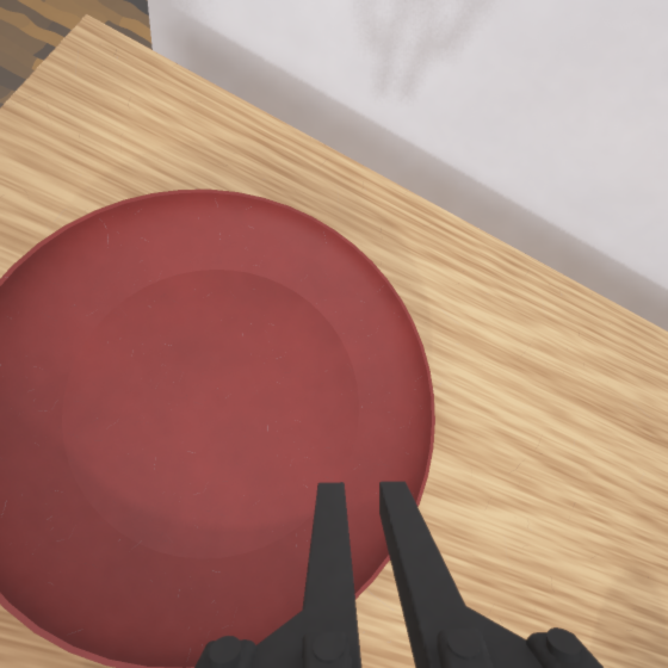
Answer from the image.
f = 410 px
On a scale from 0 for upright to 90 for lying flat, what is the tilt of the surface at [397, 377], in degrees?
57 degrees

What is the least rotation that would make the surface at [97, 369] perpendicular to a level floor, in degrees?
90 degrees

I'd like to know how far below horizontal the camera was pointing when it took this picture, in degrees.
66 degrees

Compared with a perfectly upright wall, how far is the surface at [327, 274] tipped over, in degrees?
62 degrees

